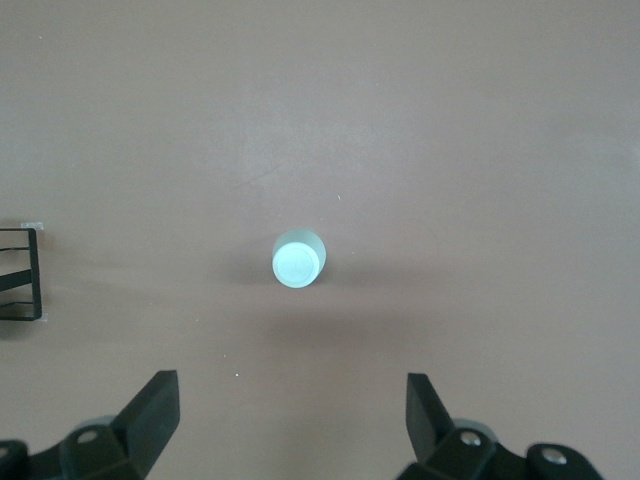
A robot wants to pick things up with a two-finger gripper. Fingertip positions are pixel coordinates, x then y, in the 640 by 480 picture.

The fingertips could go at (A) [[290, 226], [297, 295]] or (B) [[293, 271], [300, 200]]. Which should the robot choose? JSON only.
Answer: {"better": "A", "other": "finger_hits_object"}

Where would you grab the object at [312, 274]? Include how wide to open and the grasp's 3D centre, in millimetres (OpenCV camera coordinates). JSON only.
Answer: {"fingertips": [[269, 248], [328, 265]], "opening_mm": 78, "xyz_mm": [-30, 20, 493]}

